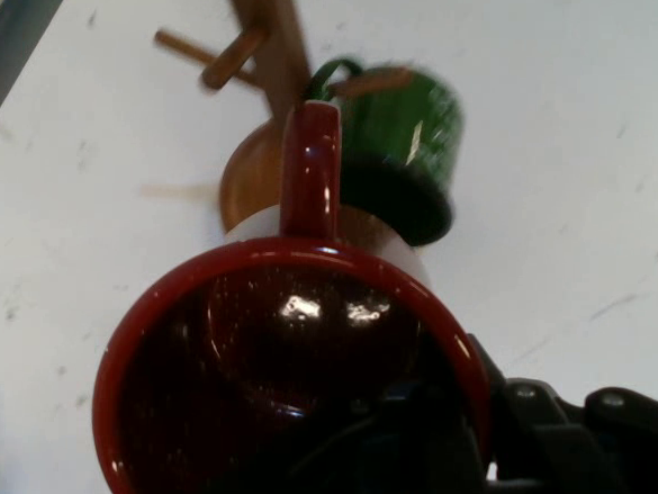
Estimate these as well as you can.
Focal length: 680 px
Which is at less depth: the mug @ (295, 401) or the point at (576, 206)? Format: JSON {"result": "mug @ (295, 401)"}
Nearer to camera: the point at (519, 99), or the point at (295, 16)? Format: JSON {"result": "point at (295, 16)"}
So which is further, the point at (630, 116) or the point at (171, 9)? Format: JSON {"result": "point at (171, 9)"}
